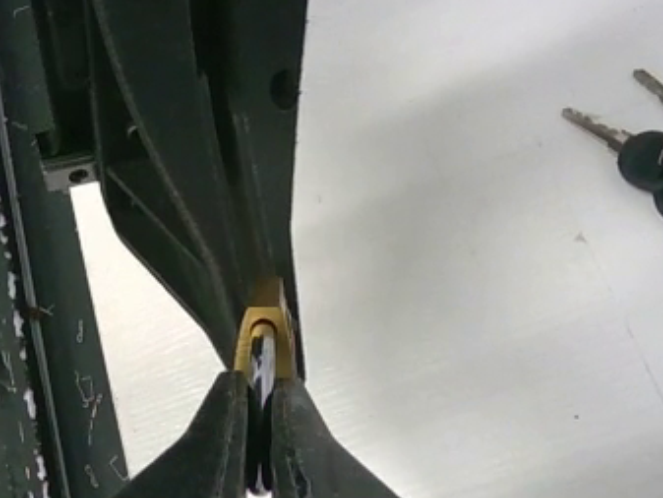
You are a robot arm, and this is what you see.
[request] Farther one, the surface at (402, 107) or the surface at (587, 290)?
[reply] the surface at (402, 107)
[request] how far away is the surface at (425, 400) from the camera in this shot
Answer in mm.
[reply] ~344 mm
[request] If I'm looking through this camera, how far away is the surface at (435, 186), in mm?
[reply] ~381 mm
[request] distance from camera to the surface at (26, 422), in mm?
[reply] ~381 mm
[request] Estimate how far from the lens the surface at (512, 101) is. Answer in mm.
[reply] ~389 mm
